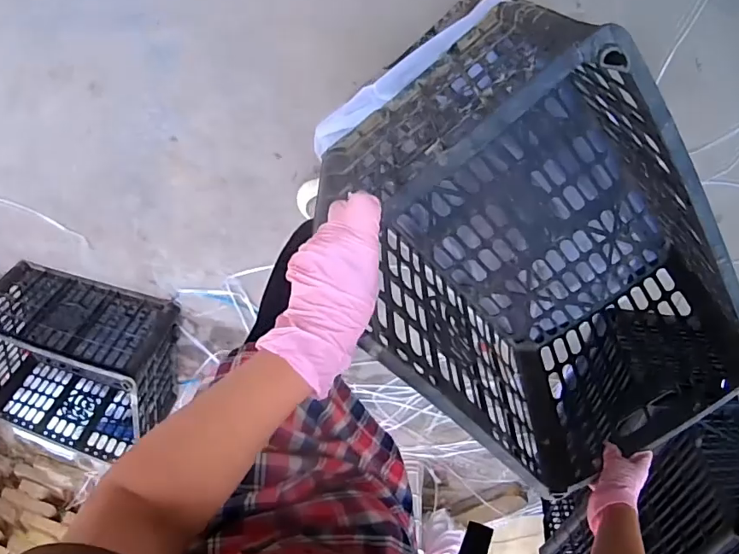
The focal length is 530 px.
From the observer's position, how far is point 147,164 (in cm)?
100.0

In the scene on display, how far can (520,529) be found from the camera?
1.633m

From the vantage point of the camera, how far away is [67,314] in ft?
3.547

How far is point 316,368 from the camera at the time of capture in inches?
14.50

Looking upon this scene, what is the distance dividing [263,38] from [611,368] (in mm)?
775

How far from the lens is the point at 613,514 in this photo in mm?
482

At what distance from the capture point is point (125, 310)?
1.152 meters

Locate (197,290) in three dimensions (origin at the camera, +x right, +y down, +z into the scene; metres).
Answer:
(-0.410, 0.035, 1.212)

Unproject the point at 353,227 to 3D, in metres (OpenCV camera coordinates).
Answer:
(-0.012, -0.037, 0.397)

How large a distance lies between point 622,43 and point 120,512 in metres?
0.451

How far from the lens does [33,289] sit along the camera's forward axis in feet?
3.699

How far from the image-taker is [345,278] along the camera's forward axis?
38.9cm

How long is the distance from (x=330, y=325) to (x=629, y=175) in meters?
0.515

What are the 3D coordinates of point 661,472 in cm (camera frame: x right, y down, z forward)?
(58.9, 39.3, 88.0)

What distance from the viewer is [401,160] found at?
0.652 meters
